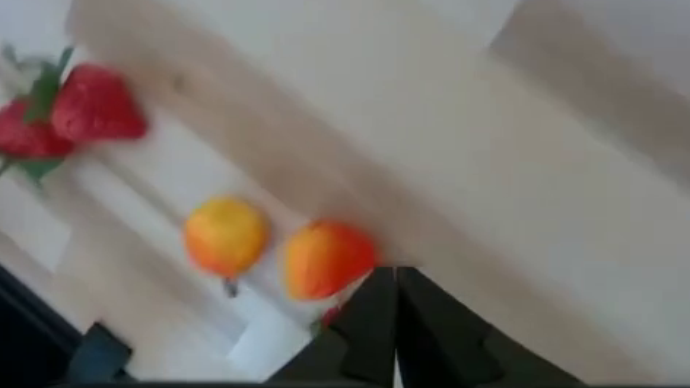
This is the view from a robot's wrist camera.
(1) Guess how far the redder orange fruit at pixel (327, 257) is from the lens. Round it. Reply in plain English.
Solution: Looking through the camera, the redder orange fruit at pixel (327, 257) is about 17 centimetres away.
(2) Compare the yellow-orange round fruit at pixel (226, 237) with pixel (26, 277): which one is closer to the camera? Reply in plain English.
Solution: Weighing the yellow-orange round fruit at pixel (226, 237) against pixel (26, 277) for camera distance, the nearer is the yellow-orange round fruit at pixel (226, 237).
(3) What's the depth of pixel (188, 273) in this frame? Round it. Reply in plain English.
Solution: The camera's distance to pixel (188, 273) comes out to 22 centimetres.
